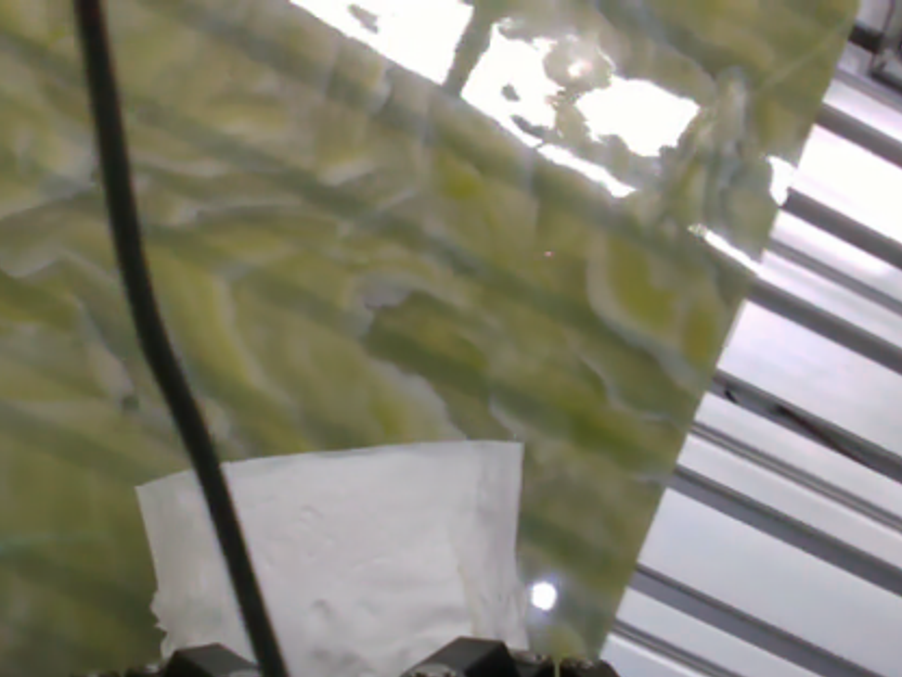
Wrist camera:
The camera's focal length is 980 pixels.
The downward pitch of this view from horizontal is 73°.
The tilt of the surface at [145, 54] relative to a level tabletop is 0°.
